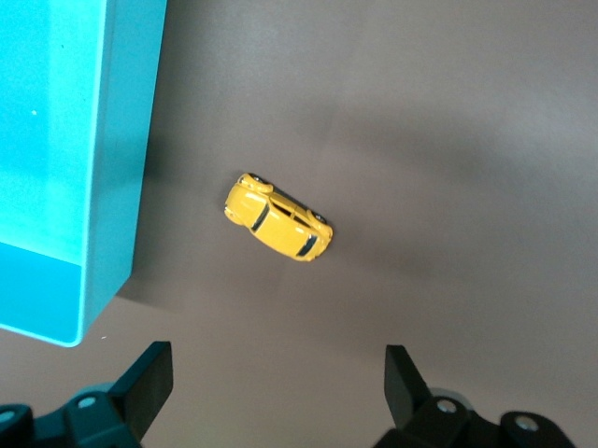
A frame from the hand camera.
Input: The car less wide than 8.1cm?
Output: yes
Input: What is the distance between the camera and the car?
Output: 32.7cm
